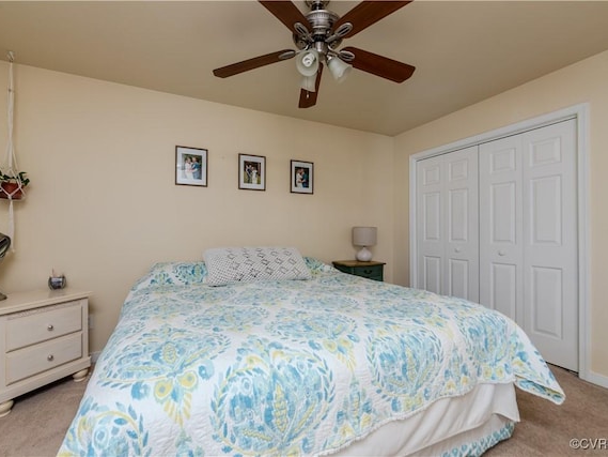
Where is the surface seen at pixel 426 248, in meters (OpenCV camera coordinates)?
(1.43, 0.24, 3.51)

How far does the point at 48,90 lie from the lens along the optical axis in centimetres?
223

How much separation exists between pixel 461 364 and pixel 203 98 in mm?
2848

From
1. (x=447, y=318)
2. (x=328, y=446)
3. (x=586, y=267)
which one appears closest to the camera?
(x=328, y=446)

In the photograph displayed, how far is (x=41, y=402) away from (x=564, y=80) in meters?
4.25

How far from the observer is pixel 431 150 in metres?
3.41

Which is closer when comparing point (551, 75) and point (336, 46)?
point (336, 46)

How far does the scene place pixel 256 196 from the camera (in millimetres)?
3054

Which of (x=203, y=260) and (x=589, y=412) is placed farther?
(x=203, y=260)

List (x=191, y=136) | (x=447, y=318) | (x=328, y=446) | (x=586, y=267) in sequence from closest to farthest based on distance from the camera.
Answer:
(x=328, y=446)
(x=447, y=318)
(x=586, y=267)
(x=191, y=136)

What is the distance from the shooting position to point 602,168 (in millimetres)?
2137

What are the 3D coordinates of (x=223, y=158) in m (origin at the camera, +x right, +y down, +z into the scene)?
(-0.80, -0.69, 2.90)

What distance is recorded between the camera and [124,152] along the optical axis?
8.16 feet

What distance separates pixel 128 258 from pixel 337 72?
2196mm

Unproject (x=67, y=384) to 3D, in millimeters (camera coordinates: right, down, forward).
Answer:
(-1643, 1084, 2004)

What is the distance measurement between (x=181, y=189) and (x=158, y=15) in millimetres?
1372

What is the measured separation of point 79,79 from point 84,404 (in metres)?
2.58

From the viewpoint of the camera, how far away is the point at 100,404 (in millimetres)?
751

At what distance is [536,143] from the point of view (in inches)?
98.9

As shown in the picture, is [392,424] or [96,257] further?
[96,257]

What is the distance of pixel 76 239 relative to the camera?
2.31 m

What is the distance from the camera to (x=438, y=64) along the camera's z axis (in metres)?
2.25

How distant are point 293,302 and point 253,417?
2.55 ft
